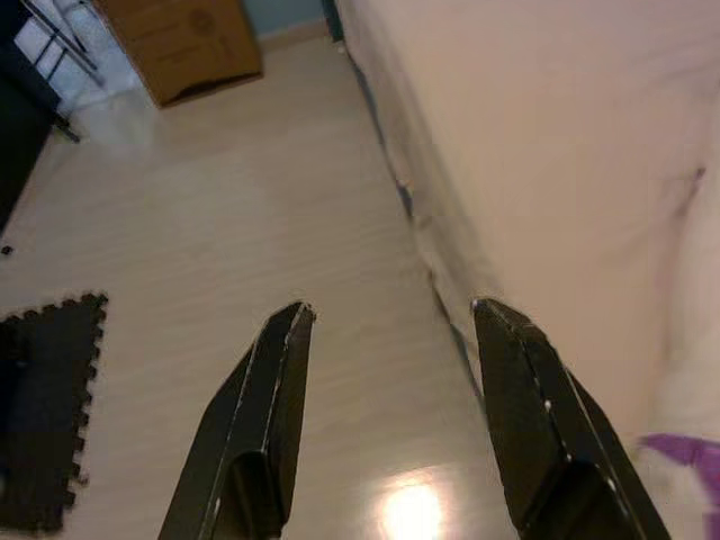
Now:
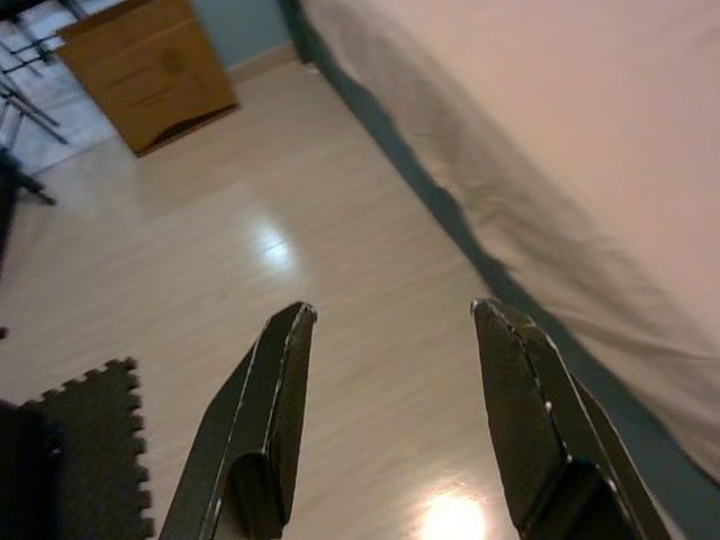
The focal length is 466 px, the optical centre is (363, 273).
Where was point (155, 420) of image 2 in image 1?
[111, 353]
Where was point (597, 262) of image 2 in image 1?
[478, 285]
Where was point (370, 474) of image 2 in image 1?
hidden
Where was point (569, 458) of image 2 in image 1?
on the gripper
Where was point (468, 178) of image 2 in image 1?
[413, 182]
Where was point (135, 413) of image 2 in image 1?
[95, 344]
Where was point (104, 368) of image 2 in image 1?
[79, 300]
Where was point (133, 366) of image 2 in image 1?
[104, 302]
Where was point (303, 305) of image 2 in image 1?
on the gripper
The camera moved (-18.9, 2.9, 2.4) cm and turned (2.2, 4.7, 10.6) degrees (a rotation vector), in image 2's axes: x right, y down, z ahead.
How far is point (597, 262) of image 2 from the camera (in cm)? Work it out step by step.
Same point in image 1: (478, 285)
Lens distortion: small
Without the rotation = (478, 285) rotated by (-2.2, -4.7, -10.6) degrees = (440, 285)
Disparity in x = 440 - 597 = -157 px
Pixels from centre = 440 - 363 = 77 px
Depth = (focal length * move right - pixels from centre * move ahead) / disparity = (466 * (-18.9) - 77 * 2.4) / (-157) = (-8807.4 - 184.8) / (-157) = -8992.2 / (-157) = 57.3 cm
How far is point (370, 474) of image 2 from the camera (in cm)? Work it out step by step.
Same point in image 1: hidden, so can't triangulate
Depth ~ 85.2 cm
